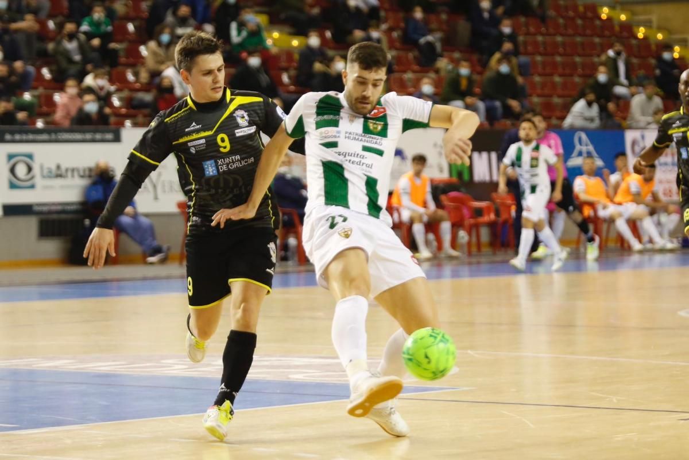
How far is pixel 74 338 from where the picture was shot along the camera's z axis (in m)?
11.1

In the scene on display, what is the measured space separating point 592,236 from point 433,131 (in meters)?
4.48

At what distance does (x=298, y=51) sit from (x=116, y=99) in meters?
5.62

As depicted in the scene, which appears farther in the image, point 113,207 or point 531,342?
point 531,342

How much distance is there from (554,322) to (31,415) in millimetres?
5991

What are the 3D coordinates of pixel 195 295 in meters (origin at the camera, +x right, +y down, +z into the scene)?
(-0.87, 0.38, 7.17)

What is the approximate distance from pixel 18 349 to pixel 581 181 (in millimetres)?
16998

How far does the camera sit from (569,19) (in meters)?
34.0

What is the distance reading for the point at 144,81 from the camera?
2341 centimetres

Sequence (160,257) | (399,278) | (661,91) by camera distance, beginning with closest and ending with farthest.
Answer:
(399,278), (160,257), (661,91)

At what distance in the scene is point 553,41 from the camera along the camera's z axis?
3259cm

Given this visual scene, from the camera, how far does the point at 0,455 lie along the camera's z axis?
18.5 ft

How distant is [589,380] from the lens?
309 inches

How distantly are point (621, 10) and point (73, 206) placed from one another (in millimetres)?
22010

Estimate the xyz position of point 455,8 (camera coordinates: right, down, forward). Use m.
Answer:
(2.84, -5.69, 31.58)

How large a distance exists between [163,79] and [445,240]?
238 inches

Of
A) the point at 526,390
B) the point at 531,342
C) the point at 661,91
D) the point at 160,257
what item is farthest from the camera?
the point at 661,91

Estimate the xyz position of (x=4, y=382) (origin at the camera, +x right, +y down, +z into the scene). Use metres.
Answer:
(-2.31, 1.04, 8.35)

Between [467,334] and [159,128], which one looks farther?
[467,334]

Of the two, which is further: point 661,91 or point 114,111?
point 661,91

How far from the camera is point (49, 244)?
21.4 meters

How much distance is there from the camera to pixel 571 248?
87.5 feet

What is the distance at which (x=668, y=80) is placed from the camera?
3209 centimetres
